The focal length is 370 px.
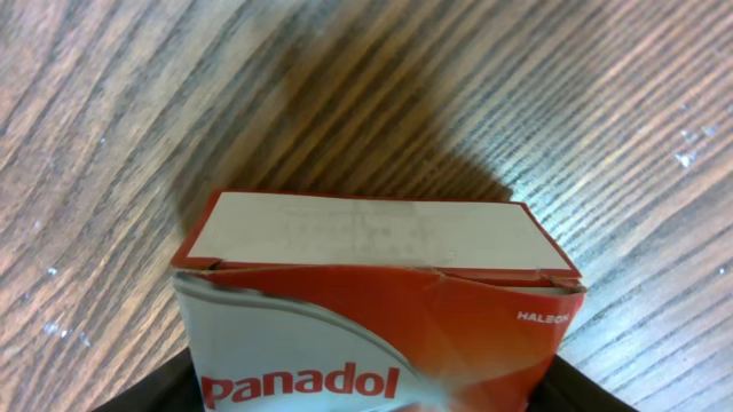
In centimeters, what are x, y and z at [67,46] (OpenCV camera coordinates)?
(-5.9, -3.1, 7.3)

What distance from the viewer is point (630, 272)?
0.101m

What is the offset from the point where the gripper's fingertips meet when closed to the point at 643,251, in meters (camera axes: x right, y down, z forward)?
(0.074, -0.022, 0.003)

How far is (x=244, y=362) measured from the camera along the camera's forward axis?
6.3 centimetres

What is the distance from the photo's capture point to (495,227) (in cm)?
7.3

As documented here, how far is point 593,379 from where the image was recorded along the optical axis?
0.118m

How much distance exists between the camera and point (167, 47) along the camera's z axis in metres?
0.074

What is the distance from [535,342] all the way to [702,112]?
0.220 ft

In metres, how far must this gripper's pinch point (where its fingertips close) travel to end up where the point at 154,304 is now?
0.057

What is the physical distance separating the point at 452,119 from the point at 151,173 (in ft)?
0.226

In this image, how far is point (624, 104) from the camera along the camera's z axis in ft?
0.266

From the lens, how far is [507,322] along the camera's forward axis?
61 mm

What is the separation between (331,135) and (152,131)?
3.9 cm

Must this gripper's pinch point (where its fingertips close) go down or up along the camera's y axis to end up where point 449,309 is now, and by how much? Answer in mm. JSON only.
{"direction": "up", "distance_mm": 18}

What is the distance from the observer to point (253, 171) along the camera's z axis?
85 mm

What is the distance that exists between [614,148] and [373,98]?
57 millimetres

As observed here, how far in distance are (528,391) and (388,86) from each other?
6.5 centimetres

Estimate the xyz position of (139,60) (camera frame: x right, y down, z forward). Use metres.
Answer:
(-0.045, -0.029, 0.074)

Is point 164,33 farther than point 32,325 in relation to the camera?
No

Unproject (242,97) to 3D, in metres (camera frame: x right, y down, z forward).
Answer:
(-0.025, -0.022, 0.078)

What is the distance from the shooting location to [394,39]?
2.92 inches

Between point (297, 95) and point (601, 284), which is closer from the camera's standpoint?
point (297, 95)

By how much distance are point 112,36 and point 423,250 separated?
0.073 m

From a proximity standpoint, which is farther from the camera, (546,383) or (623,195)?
(623,195)

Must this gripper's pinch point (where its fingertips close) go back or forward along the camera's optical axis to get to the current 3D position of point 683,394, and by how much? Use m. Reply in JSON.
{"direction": "forward", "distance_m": 0.027}
